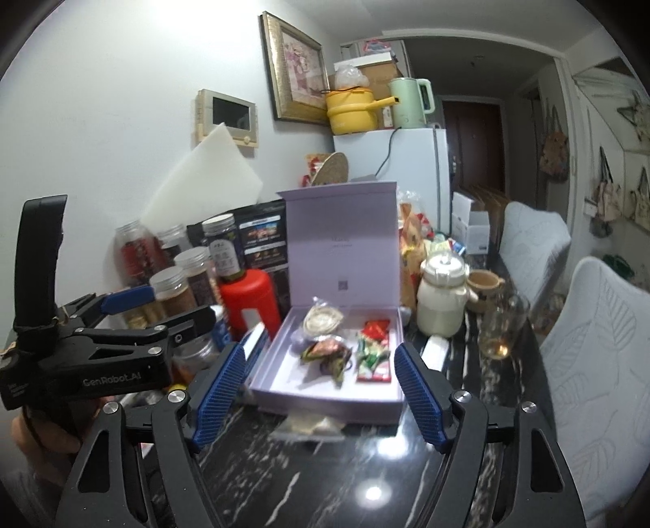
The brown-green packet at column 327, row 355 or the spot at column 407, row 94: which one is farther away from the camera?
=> spot at column 407, row 94
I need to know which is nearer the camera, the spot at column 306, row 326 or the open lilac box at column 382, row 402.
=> open lilac box at column 382, row 402
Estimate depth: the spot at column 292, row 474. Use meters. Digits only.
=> 0.252
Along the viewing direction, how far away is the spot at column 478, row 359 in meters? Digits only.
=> 0.374
